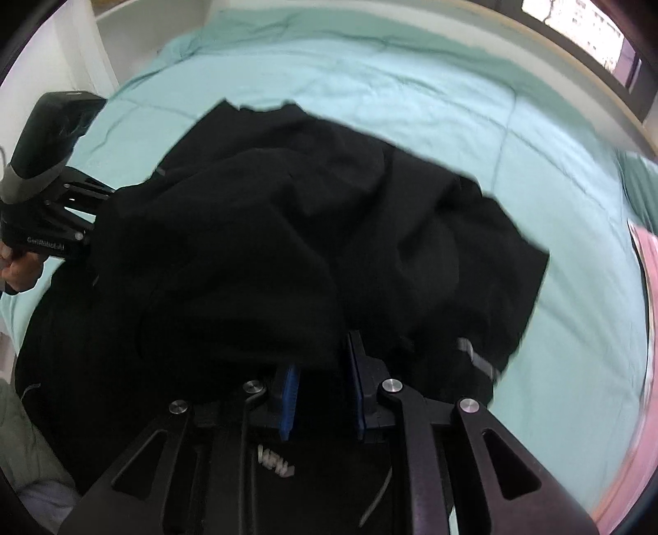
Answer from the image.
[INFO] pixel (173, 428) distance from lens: 56 mm
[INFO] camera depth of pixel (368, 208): 144 mm
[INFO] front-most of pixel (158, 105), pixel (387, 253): pixel (387, 253)
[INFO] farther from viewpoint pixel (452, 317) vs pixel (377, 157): pixel (377, 157)
